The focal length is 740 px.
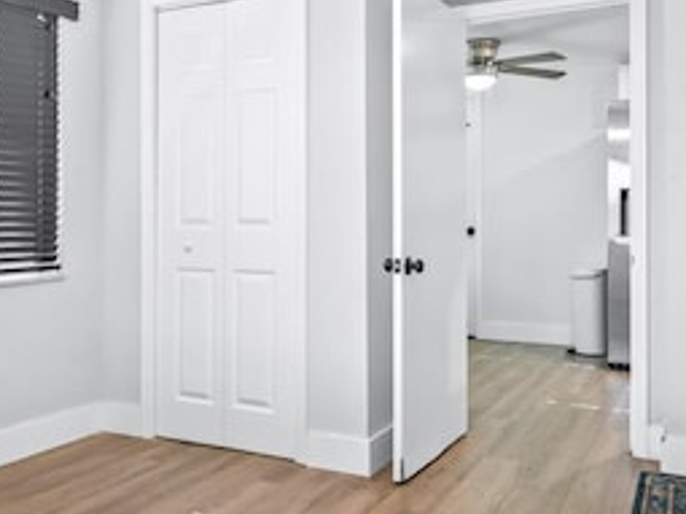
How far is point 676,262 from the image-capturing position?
316 cm

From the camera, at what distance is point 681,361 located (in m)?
3.15

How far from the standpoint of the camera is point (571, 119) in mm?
6302

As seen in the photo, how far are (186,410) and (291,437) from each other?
60 centimetres

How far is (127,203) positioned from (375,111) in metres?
1.41

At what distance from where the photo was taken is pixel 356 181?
10.5ft

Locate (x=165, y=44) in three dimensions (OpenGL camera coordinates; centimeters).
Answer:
(-89, 106, -365)

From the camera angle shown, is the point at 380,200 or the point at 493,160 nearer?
the point at 380,200

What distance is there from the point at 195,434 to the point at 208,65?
1.78 meters

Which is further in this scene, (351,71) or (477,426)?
(477,426)

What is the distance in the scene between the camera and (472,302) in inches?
264

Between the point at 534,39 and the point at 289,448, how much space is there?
3547mm

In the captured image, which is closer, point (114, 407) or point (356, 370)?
point (356, 370)

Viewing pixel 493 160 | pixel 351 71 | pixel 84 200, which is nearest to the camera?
pixel 351 71

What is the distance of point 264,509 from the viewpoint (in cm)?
284

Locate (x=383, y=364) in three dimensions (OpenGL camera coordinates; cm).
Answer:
(18, -47, -335)

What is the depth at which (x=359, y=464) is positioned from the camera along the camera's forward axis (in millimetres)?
3214

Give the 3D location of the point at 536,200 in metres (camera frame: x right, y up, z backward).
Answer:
(1.68, 0.50, -6.50)

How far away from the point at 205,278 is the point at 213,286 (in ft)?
0.20

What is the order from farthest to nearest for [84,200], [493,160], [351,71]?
[493,160]
[84,200]
[351,71]

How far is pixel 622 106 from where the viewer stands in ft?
17.7

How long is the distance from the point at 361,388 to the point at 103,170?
180cm

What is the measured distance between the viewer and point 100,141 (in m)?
3.84
